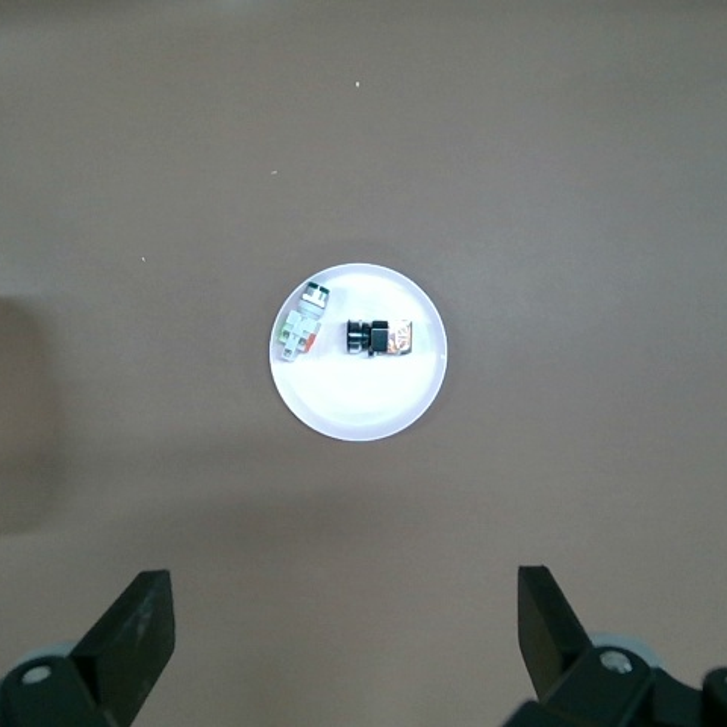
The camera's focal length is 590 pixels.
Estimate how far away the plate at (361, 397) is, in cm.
61.3
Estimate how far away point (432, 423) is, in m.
0.628
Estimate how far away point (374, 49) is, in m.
0.619
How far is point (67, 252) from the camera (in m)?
0.624
